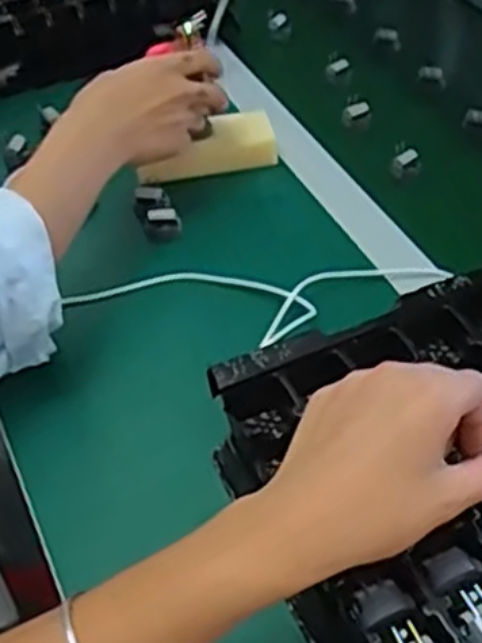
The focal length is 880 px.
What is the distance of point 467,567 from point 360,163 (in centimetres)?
47.3

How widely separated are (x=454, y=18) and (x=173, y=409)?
122.1 cm

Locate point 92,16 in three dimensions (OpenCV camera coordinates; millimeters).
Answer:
(-137, -286, 864)

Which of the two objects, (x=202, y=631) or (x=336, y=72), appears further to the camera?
(x=336, y=72)

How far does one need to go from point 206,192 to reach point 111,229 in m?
0.096

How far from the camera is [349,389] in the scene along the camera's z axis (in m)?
0.405

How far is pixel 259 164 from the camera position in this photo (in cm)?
75.6

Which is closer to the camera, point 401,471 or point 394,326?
point 401,471

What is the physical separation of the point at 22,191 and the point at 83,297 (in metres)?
0.095

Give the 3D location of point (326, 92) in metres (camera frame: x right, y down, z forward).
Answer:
(0.082, -0.215, 0.838)

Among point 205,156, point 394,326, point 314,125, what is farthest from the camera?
point 314,125

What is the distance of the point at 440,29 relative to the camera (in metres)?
1.621

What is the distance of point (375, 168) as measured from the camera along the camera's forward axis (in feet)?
2.543

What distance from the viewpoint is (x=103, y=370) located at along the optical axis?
634 mm

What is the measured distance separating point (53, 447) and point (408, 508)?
33.7cm

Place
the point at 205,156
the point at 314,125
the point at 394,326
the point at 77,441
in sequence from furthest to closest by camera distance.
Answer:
1. the point at 314,125
2. the point at 205,156
3. the point at 77,441
4. the point at 394,326

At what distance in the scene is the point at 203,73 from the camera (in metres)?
0.684

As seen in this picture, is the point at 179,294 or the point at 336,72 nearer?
the point at 179,294

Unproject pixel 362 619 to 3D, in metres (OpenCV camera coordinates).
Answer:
(0.054, 0.133, 0.385)

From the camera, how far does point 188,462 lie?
67.2cm

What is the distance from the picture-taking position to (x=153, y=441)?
2.164ft

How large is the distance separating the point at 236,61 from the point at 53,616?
635 millimetres

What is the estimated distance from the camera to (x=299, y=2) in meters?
0.917
